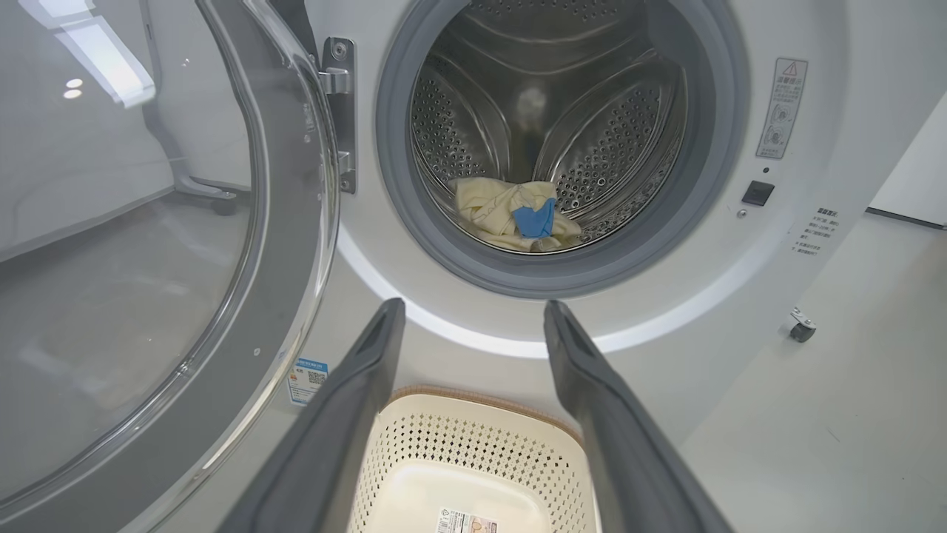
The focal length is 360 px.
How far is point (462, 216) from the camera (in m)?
0.519
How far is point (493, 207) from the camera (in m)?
0.509
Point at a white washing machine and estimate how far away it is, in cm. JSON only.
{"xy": [241, 141], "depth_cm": 21.9}
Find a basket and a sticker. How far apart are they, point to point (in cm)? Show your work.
Basket: at (475, 467), depth: about 52.3 cm
Sticker: at (790, 67), depth: about 27.3 cm
Difference in the image plane: about 51.7 cm
Depth difference = 52.3 - 27.3 = 25.0 cm
Straight-line distance = sqrt(difference in the image plane^2 + depth difference^2) = sqrt(51.7^2 + 25.0^2) = 57.4 cm
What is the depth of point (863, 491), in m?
0.592
